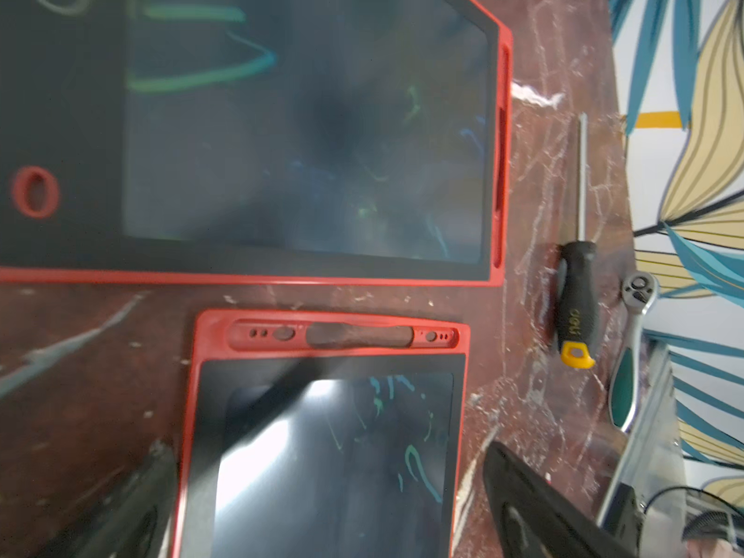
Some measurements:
> For the hand to aim right at the tablet at (243, 141), up or down according to its camera?
up
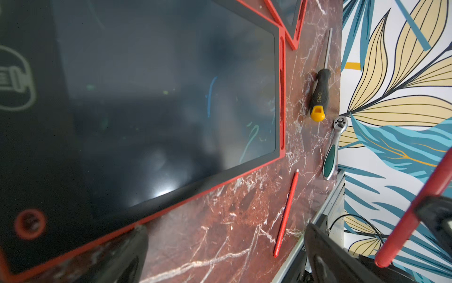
> For the hand to aim right at the red stylus at (281, 233), up or down according to its camera?
down
